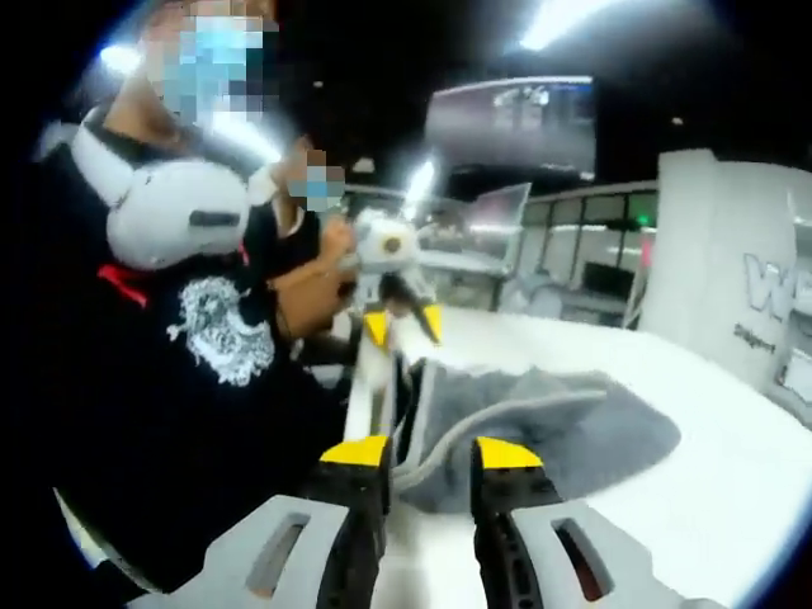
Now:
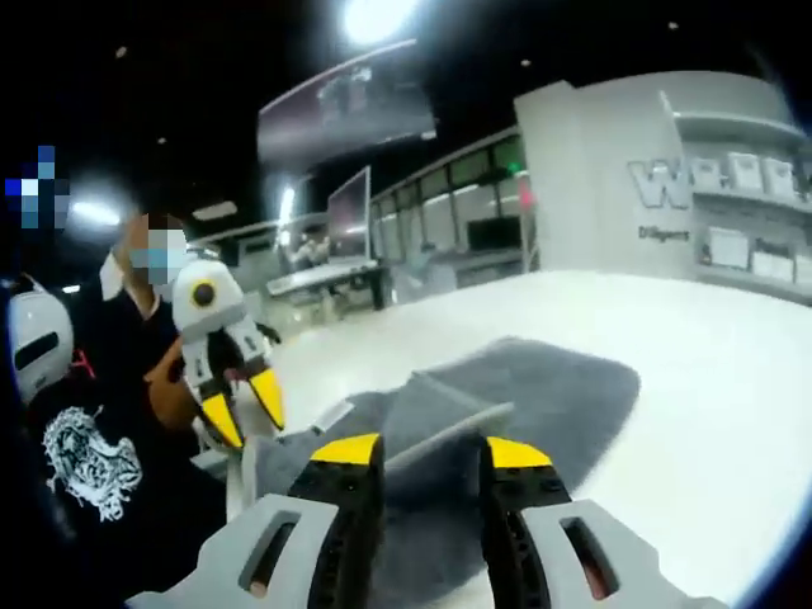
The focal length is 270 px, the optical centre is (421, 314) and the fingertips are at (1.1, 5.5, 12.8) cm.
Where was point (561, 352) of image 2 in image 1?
[632, 394]
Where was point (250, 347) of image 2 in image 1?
[420, 289]
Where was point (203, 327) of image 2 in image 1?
[383, 266]
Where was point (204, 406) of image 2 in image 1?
[367, 318]
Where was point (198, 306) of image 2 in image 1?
[386, 252]
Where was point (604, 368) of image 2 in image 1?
[660, 419]
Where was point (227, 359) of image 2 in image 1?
[394, 292]
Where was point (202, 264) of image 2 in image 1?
[394, 224]
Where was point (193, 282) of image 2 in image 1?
[388, 234]
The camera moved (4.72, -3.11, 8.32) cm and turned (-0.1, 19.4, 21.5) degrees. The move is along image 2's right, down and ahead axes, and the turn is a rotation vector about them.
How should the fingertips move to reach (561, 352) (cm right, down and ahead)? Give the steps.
Match in image 1: (632, 394)
Lens distortion: too large to triangulate
Estimated depth ≈ 30.7 cm
Right of the camera ≈ 17.7 cm
Down from the camera ≈ 4.7 cm
From the fingertips = (right, down, depth) - fingertips = (17.7, 4.7, 30.7) - (1.1, 5.5, 12.8) = (16.6, -0.8, 17.9) cm
Would the fingertips close on that exact spot? no
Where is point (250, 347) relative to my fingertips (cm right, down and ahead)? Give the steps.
Match in image 1: (420, 289)
Lens distortion: too large to triangulate
Estimated depth ≈ 20.8 cm
Right of the camera ≈ -15.5 cm
Down from the camera ≈ 2.9 cm
From the fingertips = (right, down, depth) - fingertips = (-15.5, 2.9, 20.8) - (1.1, 5.5, 12.8) = (-16.6, -2.6, 8.0) cm
Would the fingertips close on that exact spot? no
